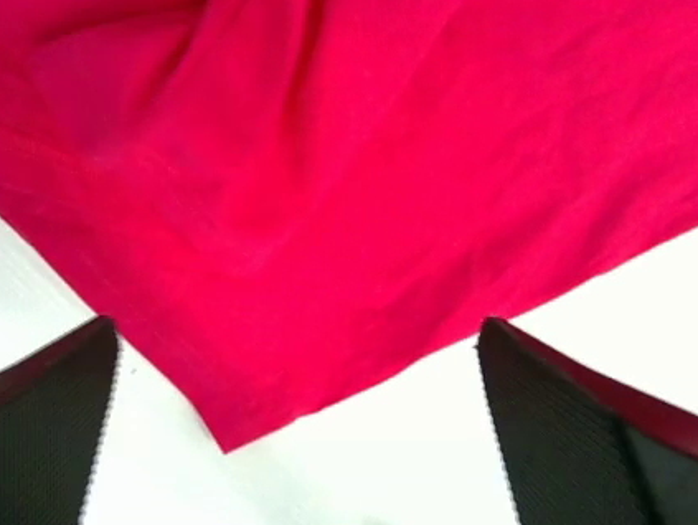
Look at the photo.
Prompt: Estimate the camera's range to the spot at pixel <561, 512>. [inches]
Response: I'd estimate 4.3 inches.

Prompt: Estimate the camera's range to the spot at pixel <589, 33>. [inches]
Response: I'd estimate 10.8 inches.

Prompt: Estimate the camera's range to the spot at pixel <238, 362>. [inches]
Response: I'd estimate 12.8 inches.

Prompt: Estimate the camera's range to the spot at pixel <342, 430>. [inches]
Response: I'd estimate 14.5 inches.

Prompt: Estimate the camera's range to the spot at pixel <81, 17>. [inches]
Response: I'd estimate 8.7 inches.

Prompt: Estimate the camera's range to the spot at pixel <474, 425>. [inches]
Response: I'd estimate 15.3 inches.

